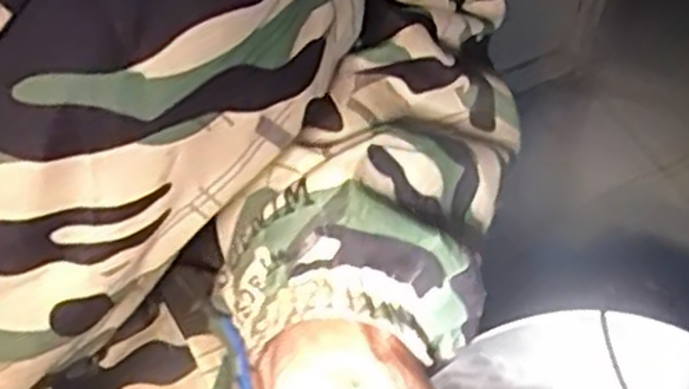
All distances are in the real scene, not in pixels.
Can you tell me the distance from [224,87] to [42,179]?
5.3 centimetres

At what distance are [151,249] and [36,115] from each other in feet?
0.23

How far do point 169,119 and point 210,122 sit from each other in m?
0.02

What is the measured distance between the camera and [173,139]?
0.849 ft

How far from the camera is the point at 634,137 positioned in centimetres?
155.5

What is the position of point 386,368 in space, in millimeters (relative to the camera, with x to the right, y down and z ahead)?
(14, 58, 301)

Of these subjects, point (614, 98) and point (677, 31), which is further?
point (677, 31)

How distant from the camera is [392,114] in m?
0.38

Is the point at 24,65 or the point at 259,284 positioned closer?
the point at 24,65

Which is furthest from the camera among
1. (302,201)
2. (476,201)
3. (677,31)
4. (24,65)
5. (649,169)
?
(677,31)

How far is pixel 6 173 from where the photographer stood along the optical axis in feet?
0.79

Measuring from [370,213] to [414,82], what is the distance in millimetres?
99

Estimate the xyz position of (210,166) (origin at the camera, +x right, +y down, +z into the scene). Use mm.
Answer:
(-40, -9, 281)

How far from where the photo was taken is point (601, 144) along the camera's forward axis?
1.60m

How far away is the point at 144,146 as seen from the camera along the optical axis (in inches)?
10.00

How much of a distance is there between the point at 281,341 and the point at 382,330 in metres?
0.03

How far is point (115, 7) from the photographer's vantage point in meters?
0.23

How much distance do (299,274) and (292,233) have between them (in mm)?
15

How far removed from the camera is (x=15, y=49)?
221mm

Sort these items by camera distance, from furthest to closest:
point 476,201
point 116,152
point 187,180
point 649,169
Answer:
point 649,169 → point 476,201 → point 187,180 → point 116,152

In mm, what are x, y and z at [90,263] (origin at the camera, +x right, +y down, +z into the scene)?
(-72, 20, 273)

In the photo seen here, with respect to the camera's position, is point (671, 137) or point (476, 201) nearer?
point (476, 201)

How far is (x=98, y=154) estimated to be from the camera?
0.25 meters
